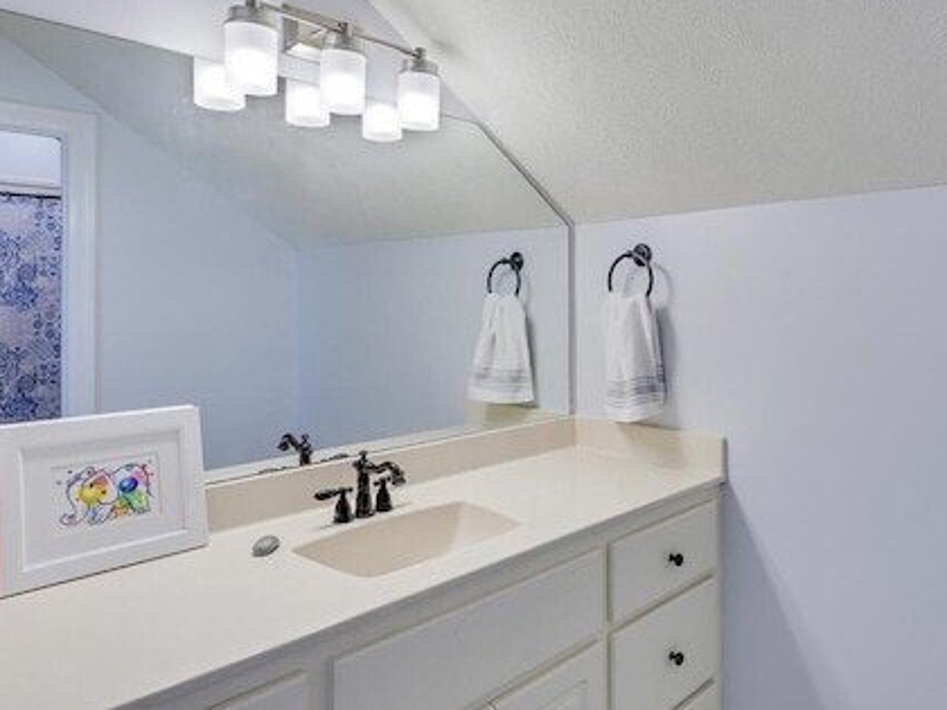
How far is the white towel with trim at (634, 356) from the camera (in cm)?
185.0
